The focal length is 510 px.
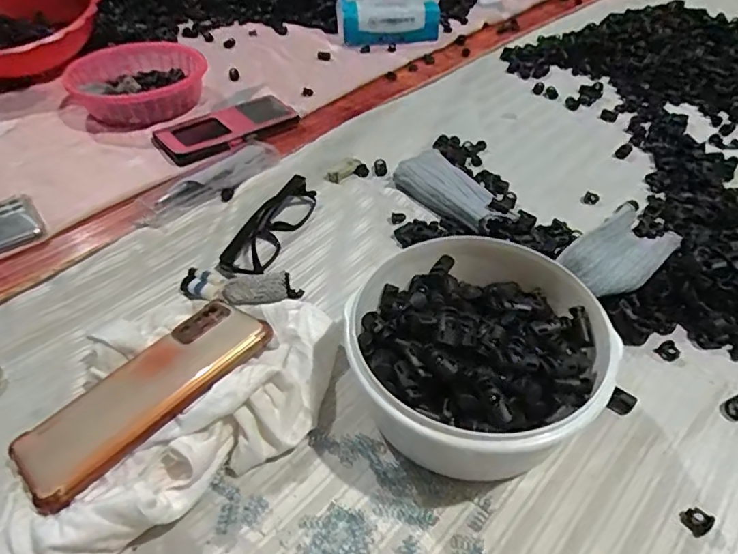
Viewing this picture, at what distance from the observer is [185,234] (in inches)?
18.99

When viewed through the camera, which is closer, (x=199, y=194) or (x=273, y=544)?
(x=273, y=544)

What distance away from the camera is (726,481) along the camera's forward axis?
1.048 ft

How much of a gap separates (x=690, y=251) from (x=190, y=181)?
0.462 m

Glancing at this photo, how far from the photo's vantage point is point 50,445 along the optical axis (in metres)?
0.314

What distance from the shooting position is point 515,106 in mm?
675

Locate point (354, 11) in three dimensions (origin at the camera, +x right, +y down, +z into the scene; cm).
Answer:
(-2.4, -43.0, 82.7)

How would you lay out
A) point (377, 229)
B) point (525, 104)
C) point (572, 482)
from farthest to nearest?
1. point (525, 104)
2. point (377, 229)
3. point (572, 482)

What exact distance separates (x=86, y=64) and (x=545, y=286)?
78.7 centimetres

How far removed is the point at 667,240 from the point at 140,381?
405mm

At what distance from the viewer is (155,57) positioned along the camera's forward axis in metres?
0.868

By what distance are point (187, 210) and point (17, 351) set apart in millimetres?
188

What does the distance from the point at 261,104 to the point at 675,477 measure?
62.4 cm

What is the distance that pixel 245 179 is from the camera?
547mm

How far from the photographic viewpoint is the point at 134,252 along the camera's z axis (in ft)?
1.541

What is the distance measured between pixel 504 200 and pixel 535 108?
22.7 centimetres

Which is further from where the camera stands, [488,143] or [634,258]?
[488,143]

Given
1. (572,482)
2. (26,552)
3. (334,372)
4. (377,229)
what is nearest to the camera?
(26,552)

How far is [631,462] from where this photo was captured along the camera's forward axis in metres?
0.329

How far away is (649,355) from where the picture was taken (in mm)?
387

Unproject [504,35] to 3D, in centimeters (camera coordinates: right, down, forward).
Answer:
(23.5, -41.8, 88.5)

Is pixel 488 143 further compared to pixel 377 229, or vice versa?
pixel 488 143

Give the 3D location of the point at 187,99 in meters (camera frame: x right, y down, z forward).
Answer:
(-0.251, -0.244, 0.706)
